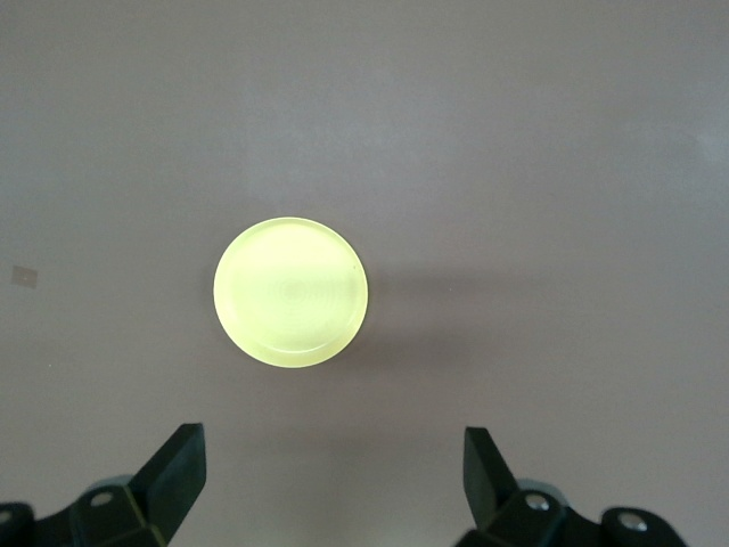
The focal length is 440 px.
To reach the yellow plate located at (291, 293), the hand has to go left.
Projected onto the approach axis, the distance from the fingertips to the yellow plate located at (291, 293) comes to 38.5 cm.
